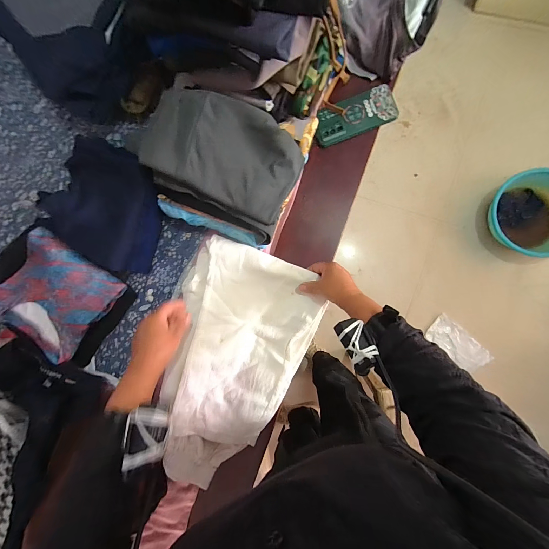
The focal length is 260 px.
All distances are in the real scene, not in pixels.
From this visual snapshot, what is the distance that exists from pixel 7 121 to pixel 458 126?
5.429ft

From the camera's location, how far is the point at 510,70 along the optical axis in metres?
1.179

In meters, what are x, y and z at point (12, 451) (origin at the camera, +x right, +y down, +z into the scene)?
(-0.480, 0.325, 0.469)

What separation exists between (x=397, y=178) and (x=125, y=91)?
109.9 cm

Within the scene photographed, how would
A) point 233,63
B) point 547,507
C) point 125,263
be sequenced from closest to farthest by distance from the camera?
point 547,507
point 233,63
point 125,263

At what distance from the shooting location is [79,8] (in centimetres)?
47.1

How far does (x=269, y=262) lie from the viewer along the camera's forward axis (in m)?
0.497

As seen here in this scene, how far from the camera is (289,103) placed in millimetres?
468

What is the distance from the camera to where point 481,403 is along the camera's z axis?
0.252m

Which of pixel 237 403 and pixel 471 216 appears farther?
pixel 471 216

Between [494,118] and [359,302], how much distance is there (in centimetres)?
142.9

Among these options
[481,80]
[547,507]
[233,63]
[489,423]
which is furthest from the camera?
[481,80]

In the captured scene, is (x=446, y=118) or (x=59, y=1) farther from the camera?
(x=446, y=118)

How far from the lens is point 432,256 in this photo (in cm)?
120.7

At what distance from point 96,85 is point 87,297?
43.3cm

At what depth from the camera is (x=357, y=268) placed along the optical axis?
1.199 meters

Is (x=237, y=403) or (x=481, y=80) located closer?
(x=237, y=403)

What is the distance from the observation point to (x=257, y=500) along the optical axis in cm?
21.3

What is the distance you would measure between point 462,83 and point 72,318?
1727 mm

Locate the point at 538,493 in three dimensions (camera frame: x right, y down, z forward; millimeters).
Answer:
(178, 147, 172)

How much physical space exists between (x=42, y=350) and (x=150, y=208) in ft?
1.149

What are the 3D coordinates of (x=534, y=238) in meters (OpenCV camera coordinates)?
(1.160, -0.159, 1.144)

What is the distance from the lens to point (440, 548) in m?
0.148
